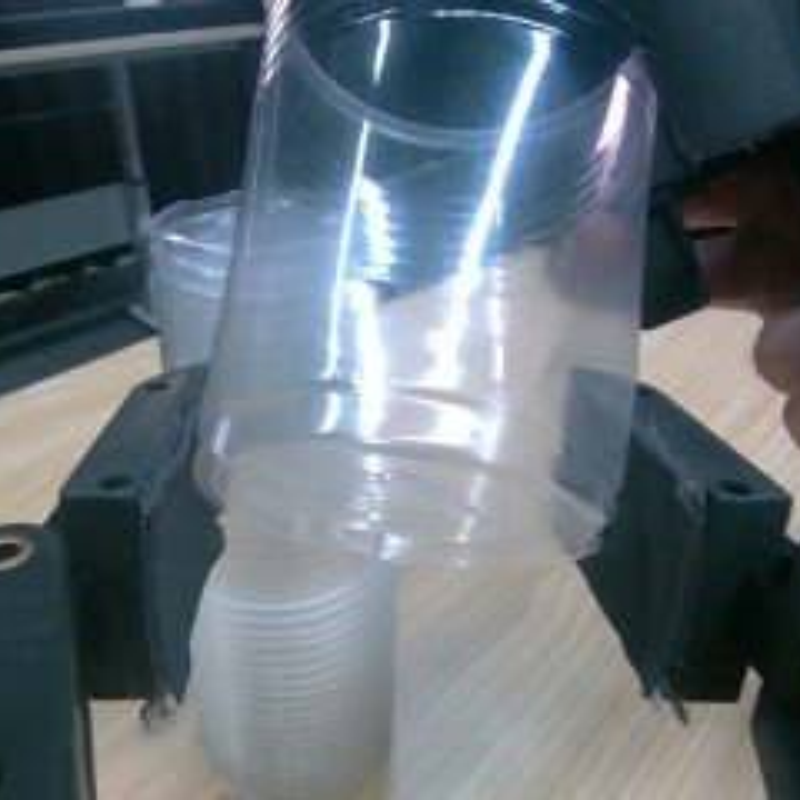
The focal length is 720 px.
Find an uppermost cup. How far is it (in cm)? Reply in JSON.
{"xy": [418, 408], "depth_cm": 7.2}
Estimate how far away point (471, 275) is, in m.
0.075
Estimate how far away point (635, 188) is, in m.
0.083
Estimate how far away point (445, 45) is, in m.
0.075
